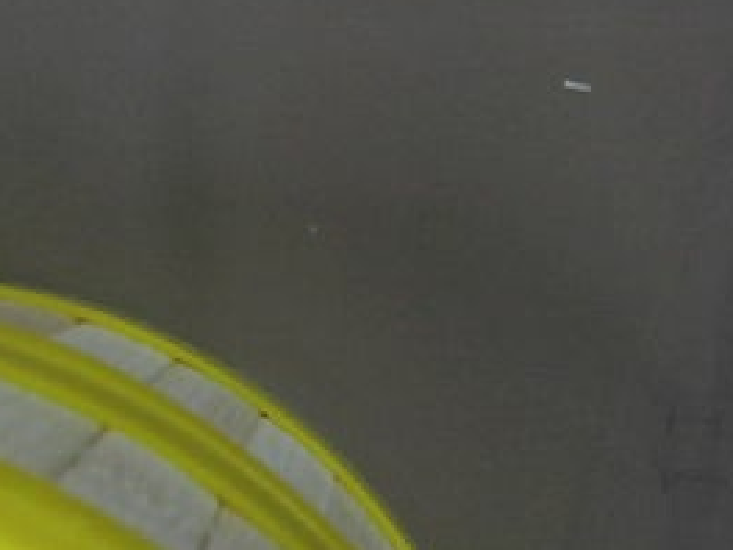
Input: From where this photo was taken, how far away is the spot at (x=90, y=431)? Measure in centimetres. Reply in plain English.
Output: From the lens, the spot at (x=90, y=431) is about 14.8cm away.
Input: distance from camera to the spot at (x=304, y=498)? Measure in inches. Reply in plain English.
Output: The spot at (x=304, y=498) sits 6.9in from the camera.
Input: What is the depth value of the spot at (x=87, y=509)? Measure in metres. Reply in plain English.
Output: The camera sees the spot at (x=87, y=509) at a depth of 0.130m.
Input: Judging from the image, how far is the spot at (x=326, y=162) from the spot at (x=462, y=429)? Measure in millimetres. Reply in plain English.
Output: The distance of the spot at (x=326, y=162) from the spot at (x=462, y=429) is about 55mm.
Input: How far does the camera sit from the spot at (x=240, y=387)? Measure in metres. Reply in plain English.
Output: The camera is separated from the spot at (x=240, y=387) by 0.233m.
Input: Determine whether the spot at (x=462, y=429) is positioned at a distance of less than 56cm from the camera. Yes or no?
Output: yes
